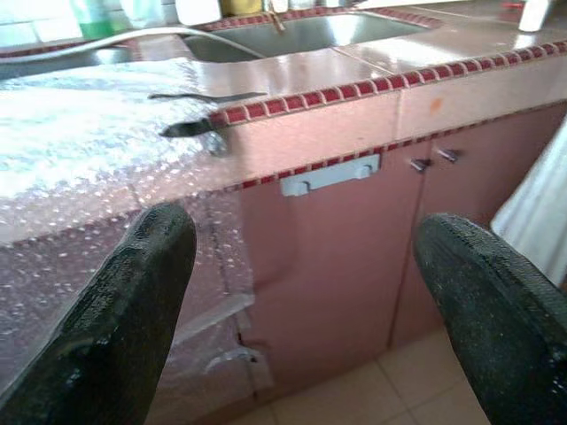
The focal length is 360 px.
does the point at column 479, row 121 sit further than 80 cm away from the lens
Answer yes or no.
no
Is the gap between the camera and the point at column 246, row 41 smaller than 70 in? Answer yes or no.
yes
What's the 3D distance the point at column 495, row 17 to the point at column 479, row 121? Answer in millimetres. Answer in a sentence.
The Euclidean distance from the point at column 495, row 17 to the point at column 479, row 121 measures 248 mm.
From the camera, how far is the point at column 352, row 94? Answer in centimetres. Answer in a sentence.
From the lens, the point at column 352, row 94 is about 37.0 cm away.
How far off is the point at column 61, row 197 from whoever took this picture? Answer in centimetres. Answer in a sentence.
The point at column 61, row 197 is at a depth of 29.3 cm.
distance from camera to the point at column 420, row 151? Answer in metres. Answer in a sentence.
The point at column 420, row 151 is at a depth of 0.528 m.
